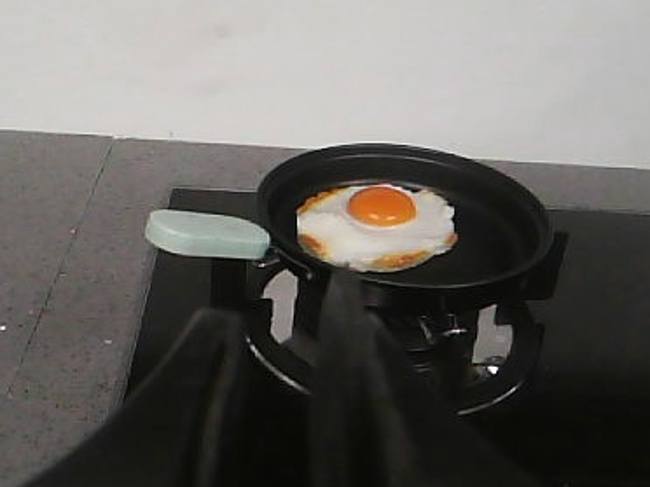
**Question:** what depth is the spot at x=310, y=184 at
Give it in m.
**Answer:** 0.536 m

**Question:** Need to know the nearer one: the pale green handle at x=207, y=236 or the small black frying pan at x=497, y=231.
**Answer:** the pale green handle

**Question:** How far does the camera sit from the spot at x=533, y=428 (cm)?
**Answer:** 46.9 cm

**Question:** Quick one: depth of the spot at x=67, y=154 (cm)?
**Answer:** 71.7 cm

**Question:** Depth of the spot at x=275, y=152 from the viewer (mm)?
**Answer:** 760 mm

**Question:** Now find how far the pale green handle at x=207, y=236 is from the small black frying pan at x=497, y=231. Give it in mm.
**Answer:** 198 mm

